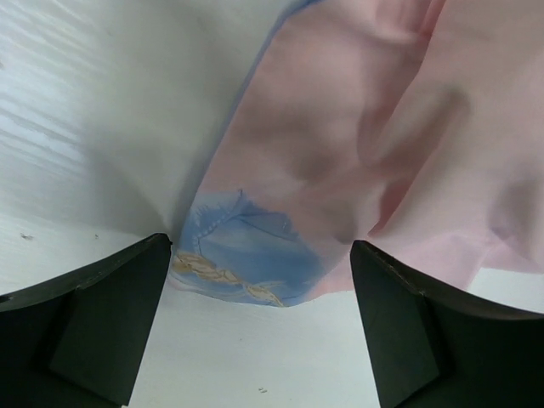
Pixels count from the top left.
Input: how much further back is the spot at pixel (213, 349) compared to the spot at pixel (49, 330)
(in cm) Digits only.
Output: 13.4
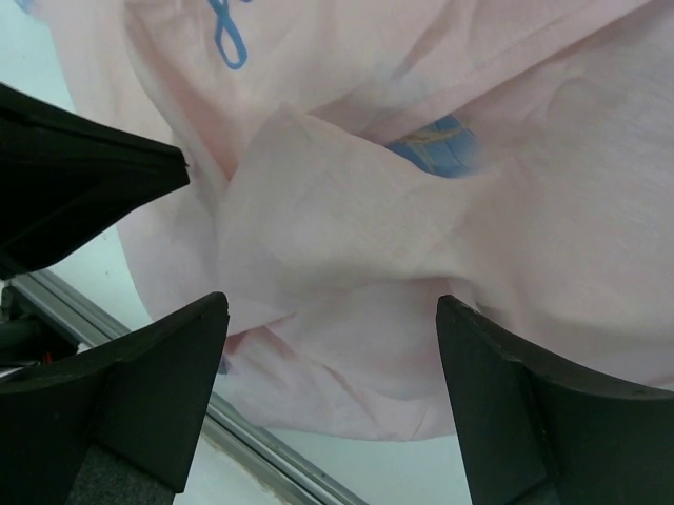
Input: how much further back is the spot at pixel (173, 291) compared to the spot at pixel (625, 134)
(in cm) Digits only.
Output: 9.2
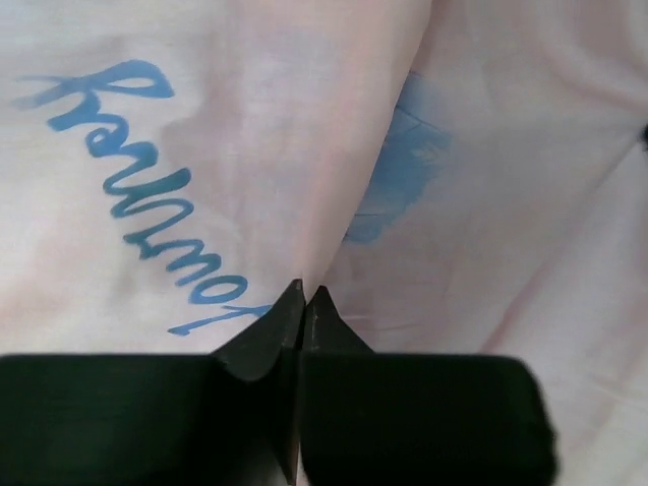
Input: how much further back is the spot at pixel (498, 341) compared to the spot at pixel (132, 65)
(in cm) Digits only.
Output: 4.9
